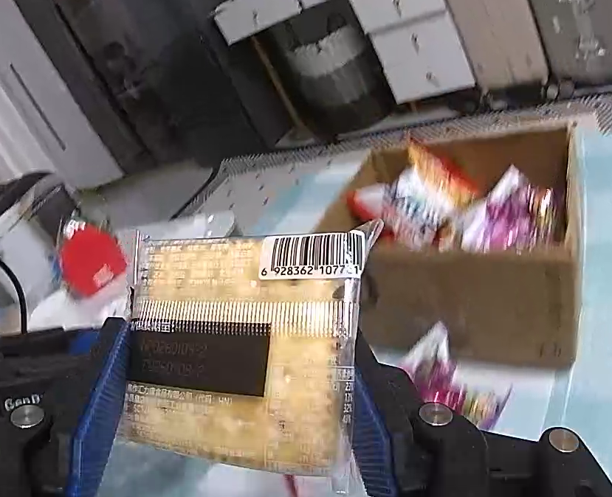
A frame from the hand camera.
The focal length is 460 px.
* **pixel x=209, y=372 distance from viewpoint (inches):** 4
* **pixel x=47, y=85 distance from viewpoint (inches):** 116
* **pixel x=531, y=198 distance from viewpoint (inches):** 13
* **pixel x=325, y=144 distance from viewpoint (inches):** 92
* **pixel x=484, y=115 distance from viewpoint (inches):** 70
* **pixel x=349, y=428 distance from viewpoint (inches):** 4
